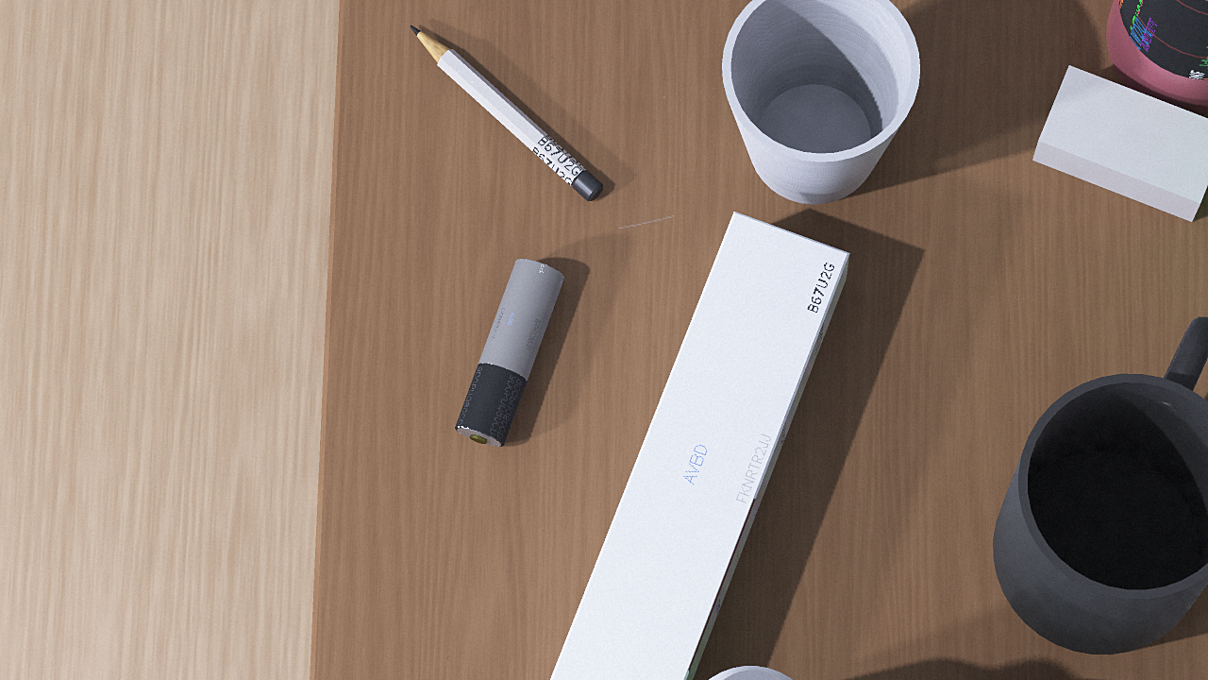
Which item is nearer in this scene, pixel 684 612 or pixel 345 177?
pixel 684 612

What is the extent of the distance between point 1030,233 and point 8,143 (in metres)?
1.04

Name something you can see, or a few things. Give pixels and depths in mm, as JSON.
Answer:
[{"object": "pencil", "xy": [512, 118], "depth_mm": 1304}, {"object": "mug", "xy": [1112, 509], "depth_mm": 1266}]

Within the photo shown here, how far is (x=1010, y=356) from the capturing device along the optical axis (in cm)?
128.5

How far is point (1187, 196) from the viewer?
1.27 metres

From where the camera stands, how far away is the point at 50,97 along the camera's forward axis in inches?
86.63

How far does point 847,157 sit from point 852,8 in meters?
0.06

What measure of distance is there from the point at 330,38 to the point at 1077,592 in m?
1.11

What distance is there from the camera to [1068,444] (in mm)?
1250

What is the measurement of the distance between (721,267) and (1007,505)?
0.437ft

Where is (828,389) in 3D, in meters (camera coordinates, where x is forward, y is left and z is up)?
(1.284, -0.079, -0.018)

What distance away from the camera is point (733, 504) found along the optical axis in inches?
48.72

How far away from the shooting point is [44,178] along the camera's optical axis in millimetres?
2187

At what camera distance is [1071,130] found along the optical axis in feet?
4.21

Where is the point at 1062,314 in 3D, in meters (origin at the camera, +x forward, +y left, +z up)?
(1.288, -0.163, 0.009)

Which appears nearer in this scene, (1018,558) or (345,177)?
(1018,558)

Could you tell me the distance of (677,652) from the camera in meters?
1.23
